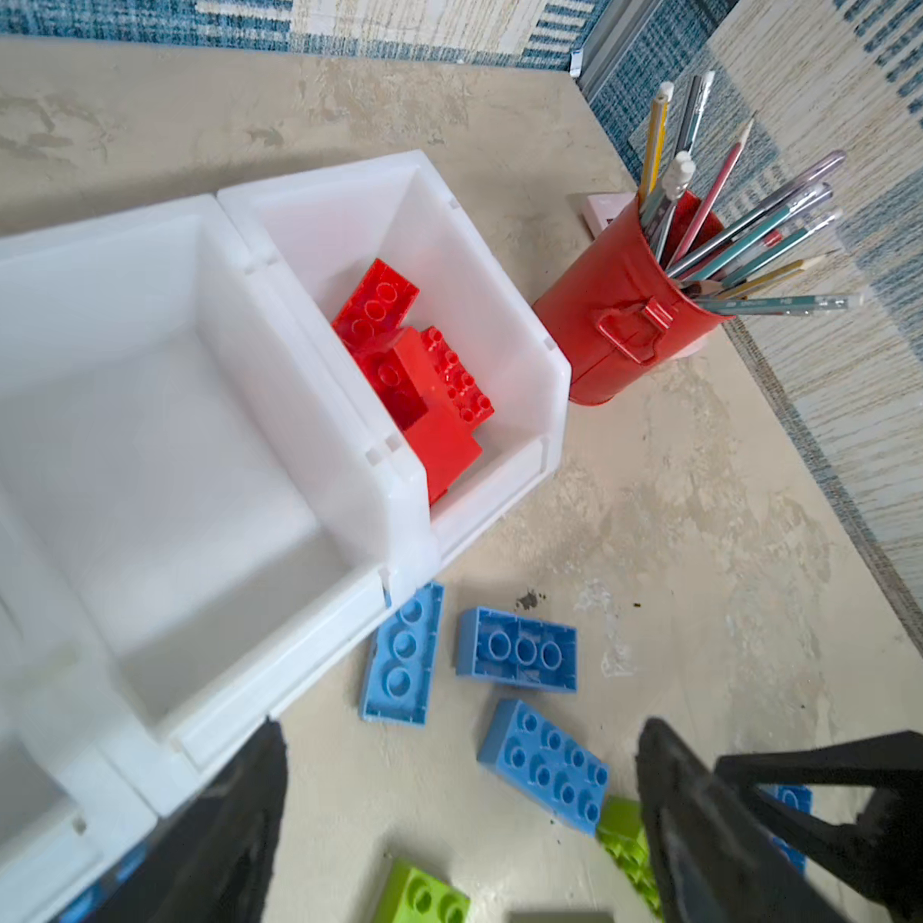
Given the blue lego at (528,751) and the red plastic brick at (471,398), the closer one to the gripper is the blue lego.
Only counting the approach direction, the green lego at (431,892) is forward of the fingertip plane by 5 centimeters.
Pointing the fingers straight at the green lego at (431,892) calls for a shift of 1 centimeter left and 16 centimeters down.
